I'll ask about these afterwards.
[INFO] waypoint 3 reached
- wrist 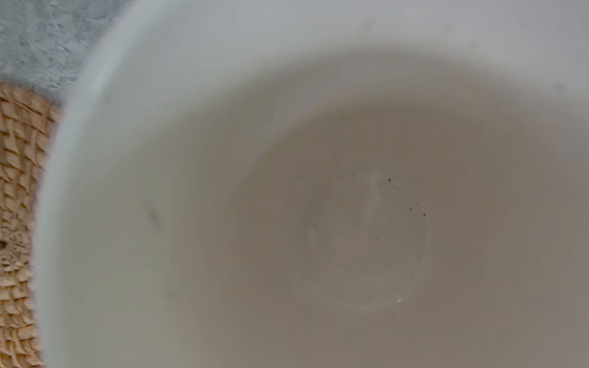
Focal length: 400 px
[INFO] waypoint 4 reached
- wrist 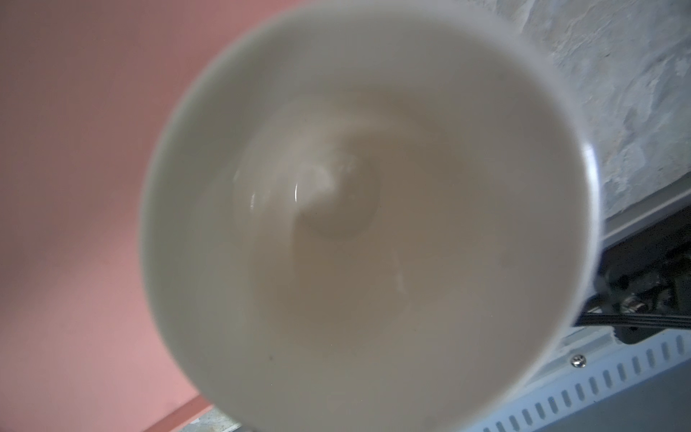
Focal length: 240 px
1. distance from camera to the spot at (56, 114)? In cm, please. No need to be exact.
13 cm
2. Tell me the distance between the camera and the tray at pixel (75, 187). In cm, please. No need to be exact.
14 cm
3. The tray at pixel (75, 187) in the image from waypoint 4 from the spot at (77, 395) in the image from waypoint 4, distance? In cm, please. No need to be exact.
14 cm
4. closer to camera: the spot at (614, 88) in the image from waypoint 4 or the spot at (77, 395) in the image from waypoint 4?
the spot at (614, 88) in the image from waypoint 4
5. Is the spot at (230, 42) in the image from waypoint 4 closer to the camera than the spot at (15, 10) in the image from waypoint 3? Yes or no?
yes
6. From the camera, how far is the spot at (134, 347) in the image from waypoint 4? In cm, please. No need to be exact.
17 cm
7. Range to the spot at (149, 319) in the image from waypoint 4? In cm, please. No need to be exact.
16 cm
